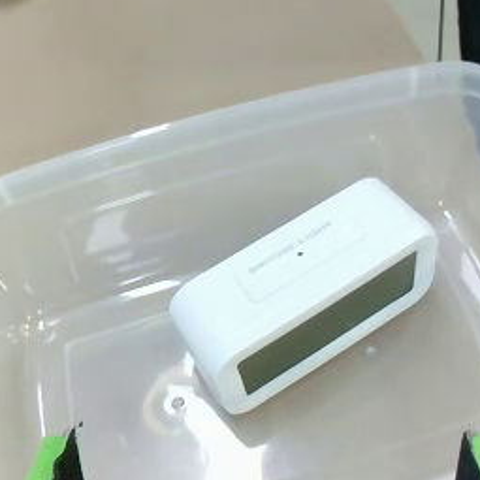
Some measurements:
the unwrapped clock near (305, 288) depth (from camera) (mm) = 320
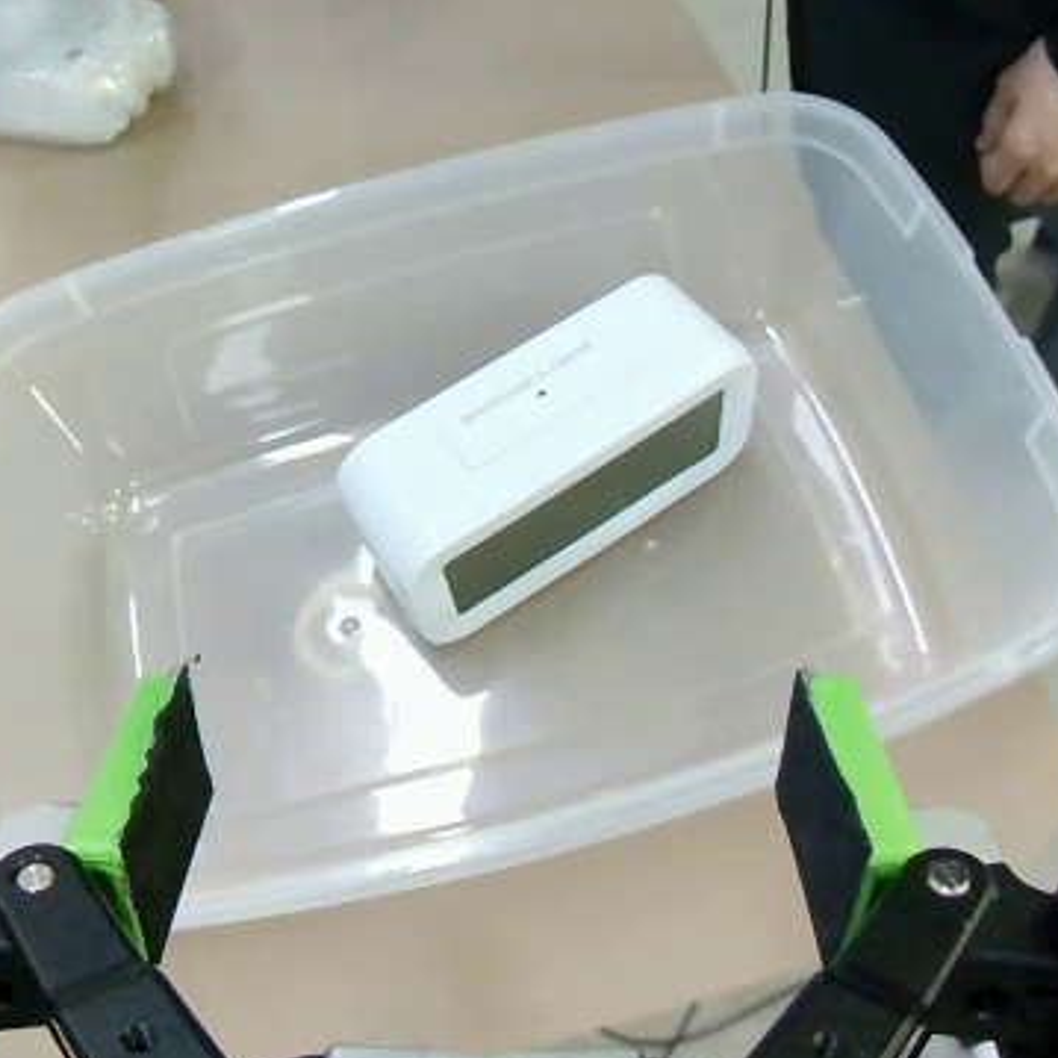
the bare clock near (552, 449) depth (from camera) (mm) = 320
